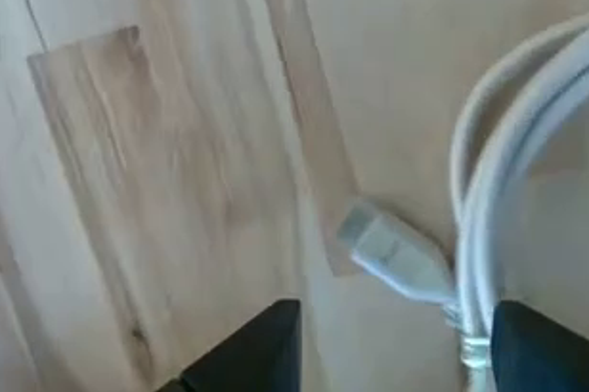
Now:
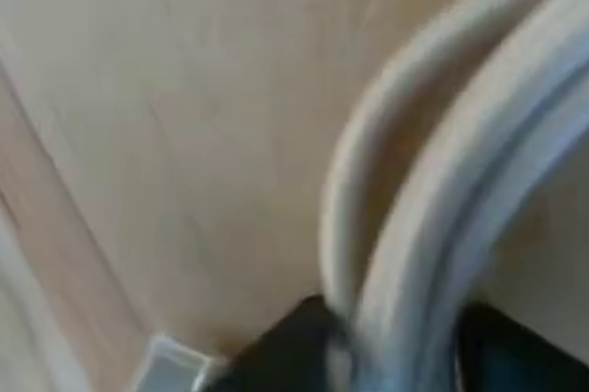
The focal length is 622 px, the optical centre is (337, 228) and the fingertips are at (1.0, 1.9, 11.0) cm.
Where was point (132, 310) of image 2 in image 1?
[354, 184]
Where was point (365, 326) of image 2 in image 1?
[470, 202]
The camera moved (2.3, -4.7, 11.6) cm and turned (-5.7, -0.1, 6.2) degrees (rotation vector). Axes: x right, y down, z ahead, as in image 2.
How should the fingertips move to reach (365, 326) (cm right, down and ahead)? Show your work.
In image 1: (470, 202)
Lens distortion: small
With the camera's turn undone = (470, 202) rotated by (5.7, 0.1, -6.2) degrees = (466, 125)
Shift in y = 125 - 326 = -201 px
Pixels from centre = 125 - 228 = -103 px
Depth = (focal length * move down - pixels from centre * move ahead) / shift = (622 * (-4.7) - (-103) * 11.6) / (-201) = (-2923.4 - (-1194.8)) / (-201) = -1728.6 / (-201) = 8.6 cm
Right of the camera = (x - centre x) * depth / focal length = (365 - 337) * 8.6 / 622 = 0.4 cm
Down from the camera = (y - centre y) * depth / focal length = (326 - 228) * 8.6 / 622 = 1.4 cm
Offset = (right, down, depth) - fingertips = (0.4, 1.4, 8.6) - (1.0, 1.9, 11.0) = (-0.6, -0.5, -2.4) cm
Between the fingers? maybe
